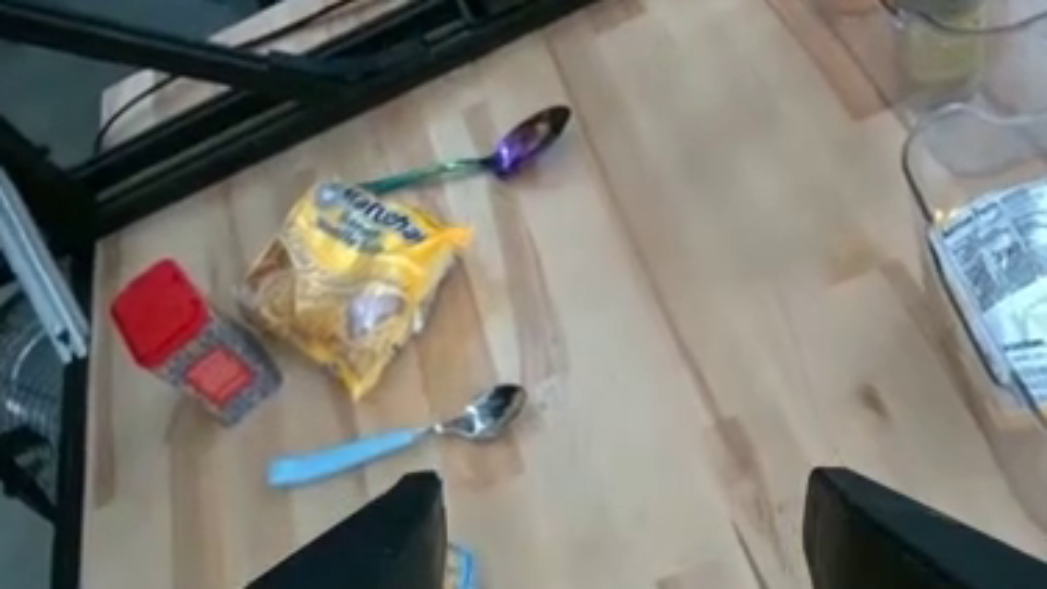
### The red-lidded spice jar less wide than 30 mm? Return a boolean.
false

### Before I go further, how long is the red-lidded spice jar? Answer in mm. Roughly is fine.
96 mm

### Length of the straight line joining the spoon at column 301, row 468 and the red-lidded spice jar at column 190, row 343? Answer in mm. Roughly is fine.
90 mm

